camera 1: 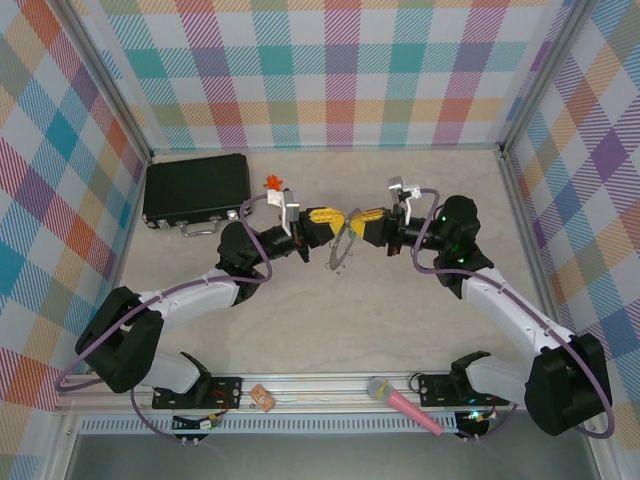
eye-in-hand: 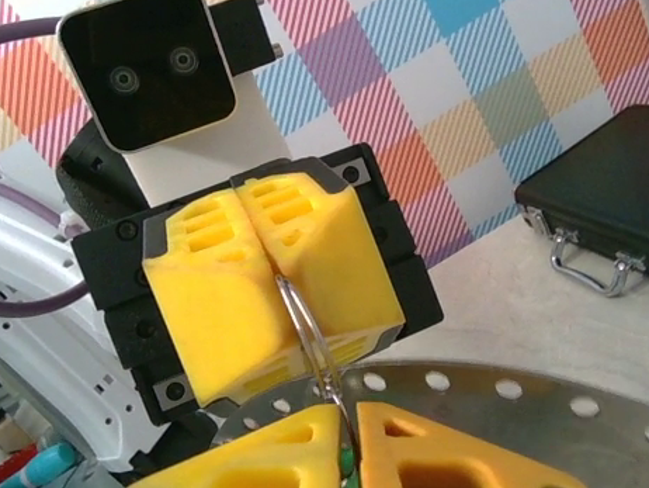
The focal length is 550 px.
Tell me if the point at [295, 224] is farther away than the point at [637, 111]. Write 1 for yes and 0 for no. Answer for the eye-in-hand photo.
0
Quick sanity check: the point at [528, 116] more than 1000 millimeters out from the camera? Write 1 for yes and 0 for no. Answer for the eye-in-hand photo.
0
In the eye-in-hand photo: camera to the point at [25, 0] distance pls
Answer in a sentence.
The camera sees the point at [25, 0] at a depth of 643 millimeters.
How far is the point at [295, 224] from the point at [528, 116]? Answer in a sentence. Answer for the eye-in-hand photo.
The segment joining the point at [295, 224] and the point at [528, 116] has a length of 733 millimeters.
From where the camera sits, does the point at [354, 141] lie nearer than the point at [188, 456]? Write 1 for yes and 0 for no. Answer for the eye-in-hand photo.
0
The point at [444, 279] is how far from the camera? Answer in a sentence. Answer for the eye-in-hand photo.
The image puts the point at [444, 279] at a depth of 720 millimeters.
